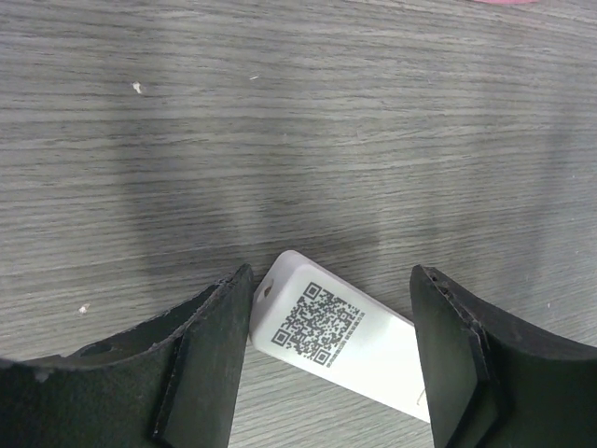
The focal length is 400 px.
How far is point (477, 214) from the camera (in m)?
0.199
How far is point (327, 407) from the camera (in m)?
0.184
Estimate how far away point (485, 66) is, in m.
0.180
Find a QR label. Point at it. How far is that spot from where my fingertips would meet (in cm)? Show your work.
Where the fingertips would meet: at (338, 275), depth ≈ 14.9 cm
QR label: at (323, 319), depth ≈ 14.6 cm
Forward = object depth − fingertip depth = 14.6 − 14.9 = -0.3 cm
Right of the fingertips ≈ -0.5 cm
Down from the fingertips ≈ 1.6 cm
Total distance = √(forward² + right² + down²) = √((-0.3)² + (-0.5)² + 1.6²) = 1.7 cm
